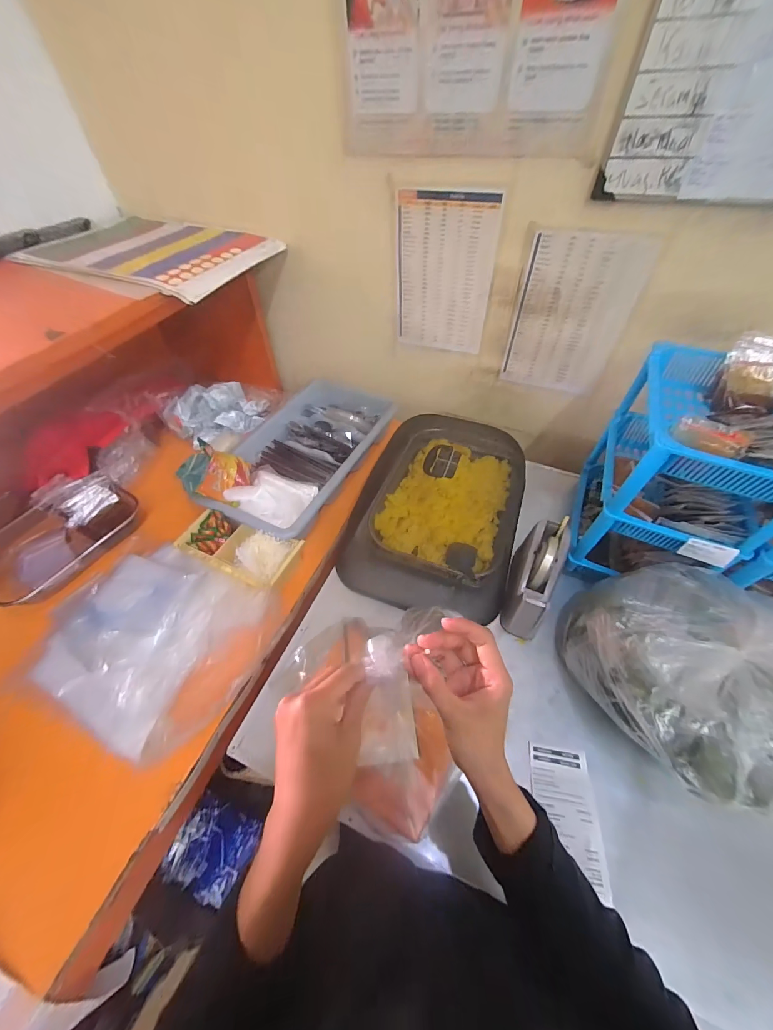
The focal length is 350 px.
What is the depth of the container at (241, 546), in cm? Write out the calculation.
Edge pixels: (185, 532), (291, 567)
Actual size ≈ 21.4 cm
Size in pixels = sqrt((291 - 185)^2 + (567 - 532)^2) = 112 px
Depth = focal length * actual size / size in pixels = 350 * 21.4 / 112 = 66.9 cm
